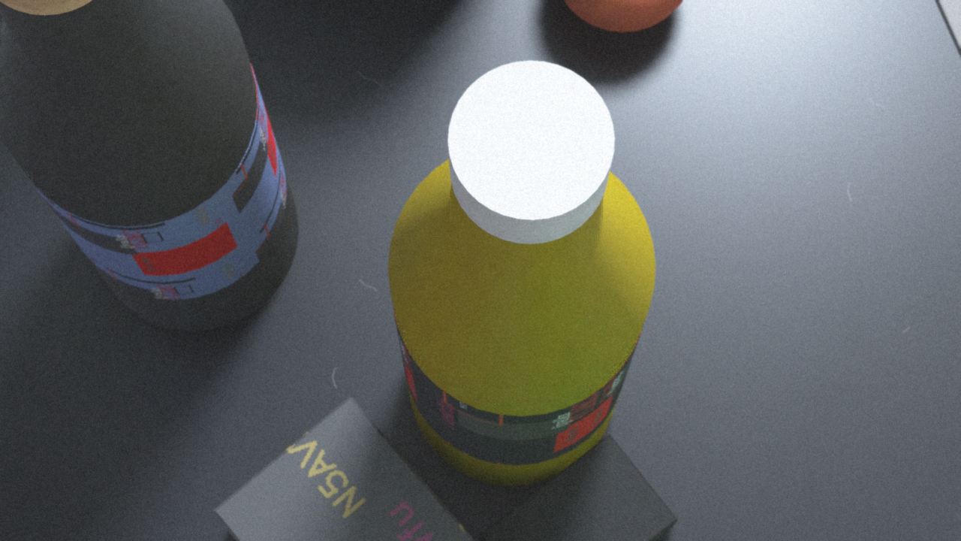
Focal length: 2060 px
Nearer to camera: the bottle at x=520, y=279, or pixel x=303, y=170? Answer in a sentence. The bottle at x=520, y=279 is nearer the lens.
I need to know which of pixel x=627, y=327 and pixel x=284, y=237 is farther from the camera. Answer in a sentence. Pixel x=284, y=237 is farther.
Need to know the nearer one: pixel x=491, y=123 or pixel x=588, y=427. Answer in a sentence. Pixel x=491, y=123 is the nearer one.
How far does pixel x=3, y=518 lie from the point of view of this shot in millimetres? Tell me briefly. About 587 millimetres.
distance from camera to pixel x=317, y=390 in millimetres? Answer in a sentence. The depth is 596 millimetres.
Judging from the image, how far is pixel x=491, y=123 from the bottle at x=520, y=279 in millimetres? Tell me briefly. About 47 millimetres apart.
